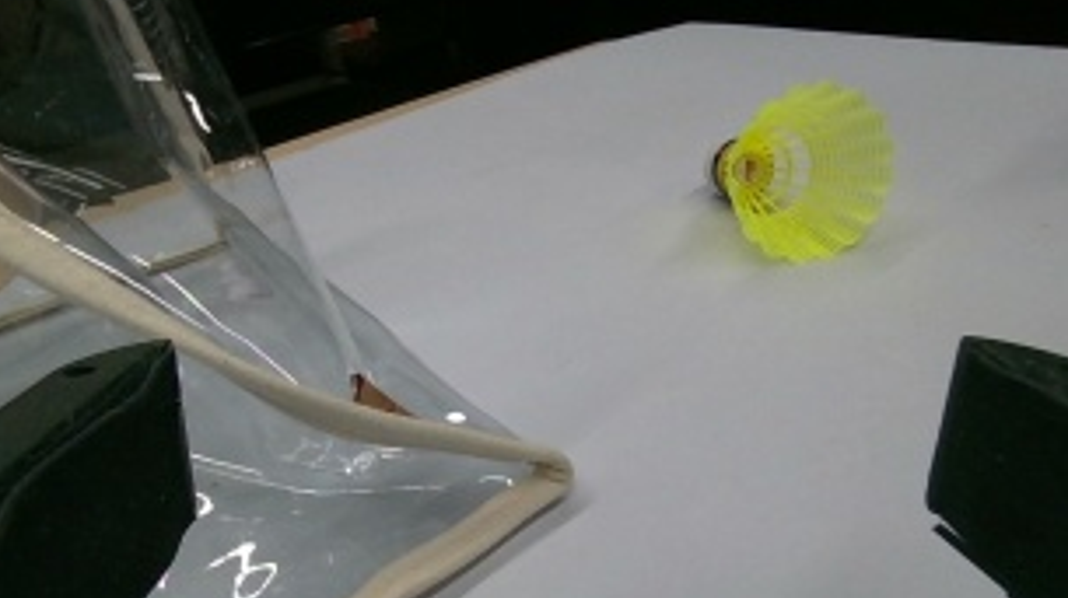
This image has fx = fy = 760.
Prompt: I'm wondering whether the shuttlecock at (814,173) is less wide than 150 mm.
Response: Yep

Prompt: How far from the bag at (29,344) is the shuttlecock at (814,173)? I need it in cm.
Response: About 30.8 cm

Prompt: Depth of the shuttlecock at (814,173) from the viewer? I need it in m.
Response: About 0.295 m

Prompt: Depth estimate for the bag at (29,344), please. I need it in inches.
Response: About 11.3 in

